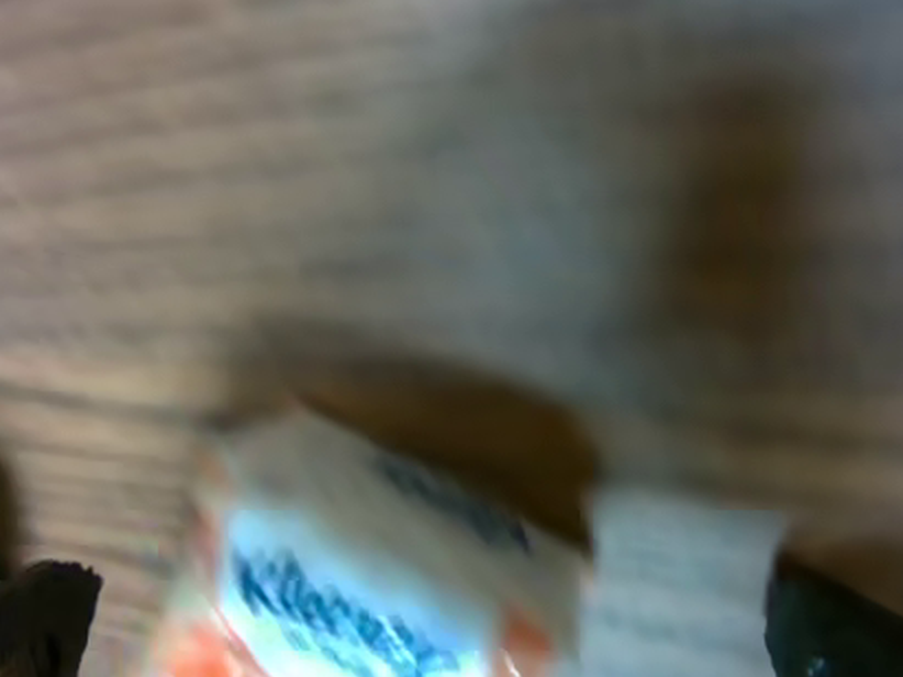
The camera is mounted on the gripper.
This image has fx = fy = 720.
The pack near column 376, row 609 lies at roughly 8cm from the camera.
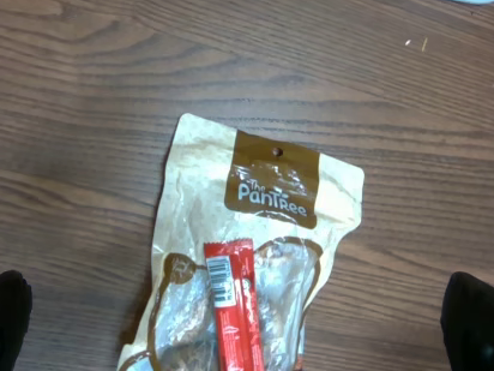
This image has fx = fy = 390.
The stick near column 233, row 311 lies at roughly 26cm from the camera.
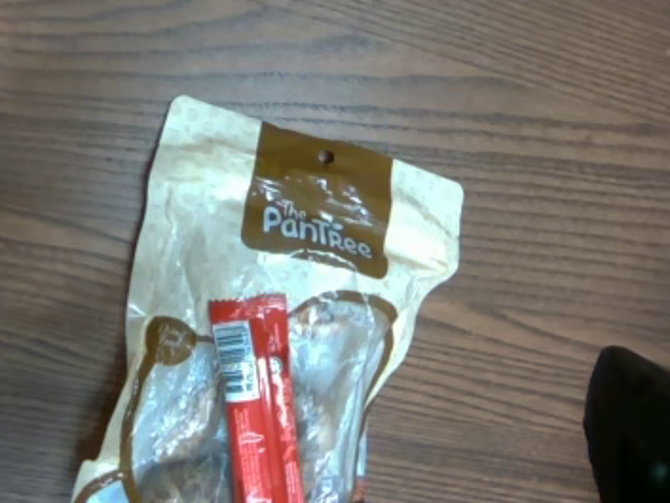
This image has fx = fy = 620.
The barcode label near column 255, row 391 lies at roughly 26cm from the camera.
